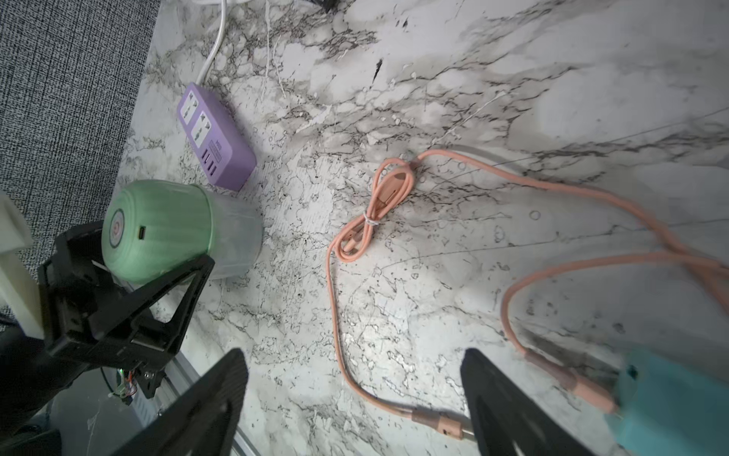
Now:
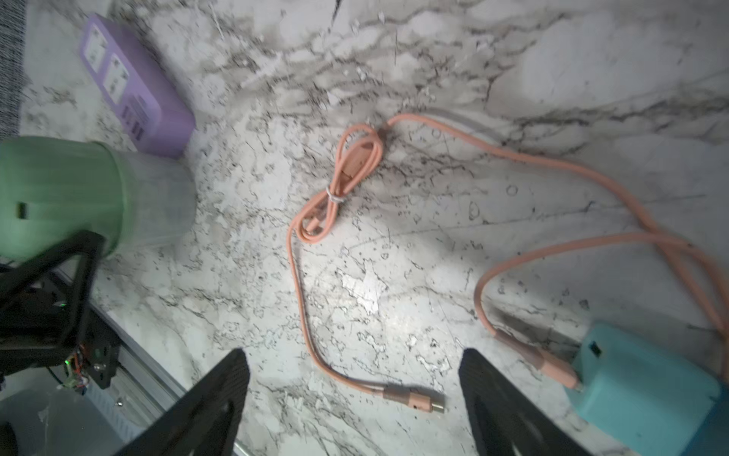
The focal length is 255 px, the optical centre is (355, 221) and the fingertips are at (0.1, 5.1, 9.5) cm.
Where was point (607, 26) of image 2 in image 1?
[612, 73]
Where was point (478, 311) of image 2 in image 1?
[507, 332]
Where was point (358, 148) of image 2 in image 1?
[392, 178]
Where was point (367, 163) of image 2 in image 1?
[400, 192]
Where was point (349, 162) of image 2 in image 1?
[384, 190]
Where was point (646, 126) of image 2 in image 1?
[661, 156]
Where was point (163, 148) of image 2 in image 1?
[229, 182]
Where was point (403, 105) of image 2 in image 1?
[432, 143]
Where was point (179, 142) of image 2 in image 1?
[242, 177]
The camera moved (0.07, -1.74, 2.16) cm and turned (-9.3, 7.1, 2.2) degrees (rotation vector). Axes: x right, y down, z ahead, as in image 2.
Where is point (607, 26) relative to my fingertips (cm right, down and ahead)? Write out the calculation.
Same point in image 1: (612, 73)
Lens distortion: small
Without the rotation = (612, 73) rotated by (9.3, -7.1, -2.2) degrees = (572, 23)
Parallax in x = 572 - 607 = -35 px
Pixels from centre = 572 - 355 = 217 px
Depth = (focal length * move right - pixels from centre * move ahead) / parallax = (255 * 0.07 - 217 * 2.16) / (-35) = (17.85 - 468.72) / (-35) = -450.87 / (-35) = 12.9 cm
Right of the camera ~ 12.8 cm
Down from the camera ~ -9.2 cm
From the fingertips = (right, down, depth) - fingertips = (12.8, -9.2, 12.9) - (0.1, 5.1, 9.5) = (12.7, -14.3, 3.4) cm
Would the fingertips close on that exact spot? no
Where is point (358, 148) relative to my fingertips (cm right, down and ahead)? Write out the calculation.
Same point in image 1: (392, 178)
Lens distortion: small, but non-square pixels can throw off triangulation
Estimated depth ~ 16.3 cm
Right of the camera ~ 0.2 cm
Down from the camera ~ -4.3 cm
From the fingertips = (right, down, depth) - fingertips = (0.2, -4.3, 16.3) - (0.1, 5.1, 9.5) = (0.1, -9.4, 6.8) cm
Would the fingertips close on that exact spot? no
